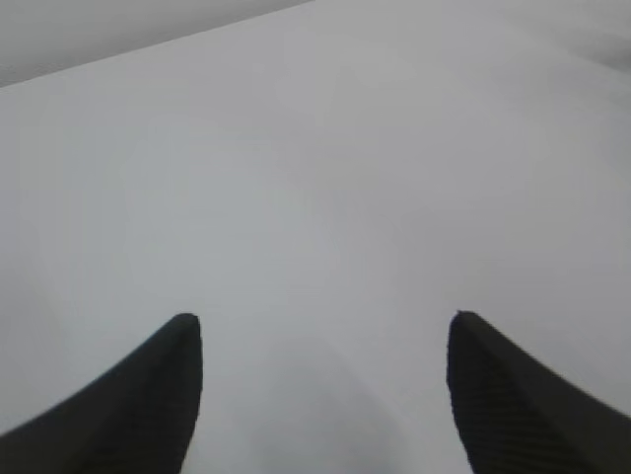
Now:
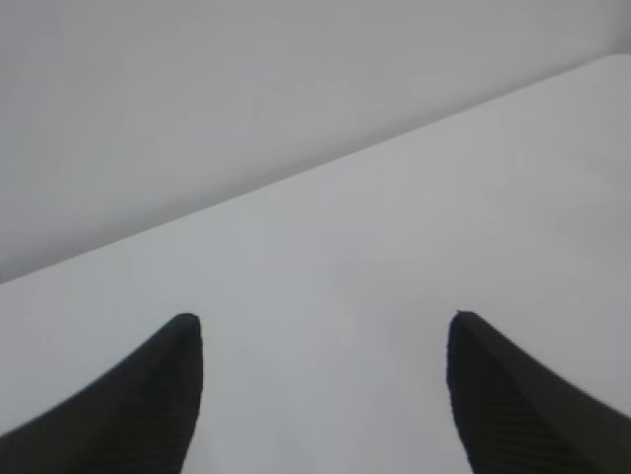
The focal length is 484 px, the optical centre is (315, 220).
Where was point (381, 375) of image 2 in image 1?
[297, 225]
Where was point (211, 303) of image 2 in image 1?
[94, 159]
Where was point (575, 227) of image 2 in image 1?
[515, 83]
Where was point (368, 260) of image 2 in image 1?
[288, 115]
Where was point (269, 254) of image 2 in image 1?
[171, 110]
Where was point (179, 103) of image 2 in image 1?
out of view
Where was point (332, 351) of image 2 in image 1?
[242, 203]
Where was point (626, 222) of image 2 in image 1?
[568, 78]
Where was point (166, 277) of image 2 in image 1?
[38, 134]
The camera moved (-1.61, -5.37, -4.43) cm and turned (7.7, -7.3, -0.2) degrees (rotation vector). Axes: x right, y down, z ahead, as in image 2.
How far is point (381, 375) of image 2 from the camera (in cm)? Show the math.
Same point in image 1: (297, 225)
Lens distortion: small
Without the rotation = (297, 225) rotated by (-7.7, 7.3, 0.2) degrees = (359, 291)
Parallax in y = 291 - 375 = -84 px
Pixels from centre = 291 - 220 = 71 px
Depth = (focal length * move down - pixels from centre * move ahead) / parallax = (484 * (-5.37) - 71 * (-4.43)) / (-84) = (-2599.08 - (-314.53)) / (-84) = -2284.55 / (-84) = 27.2 cm
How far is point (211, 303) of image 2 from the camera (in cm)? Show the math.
Same point in image 1: (94, 159)
Lens distortion: small
Without the rotation = (94, 159) rotated by (-7.7, 7.3, 0.2) degrees = (166, 225)
Parallax in y = 225 - 303 = -78 px
Pixels from centre = 225 - 220 = 5 px
Depth = (focal length * move down - pixels from centre * move ahead) / parallax = (484 * (-5.37) - 5 * (-4.43)) / (-78) = (-2599.08 - (-22.15)) / (-78) = -2576.93 / (-78) = 33.0 cm
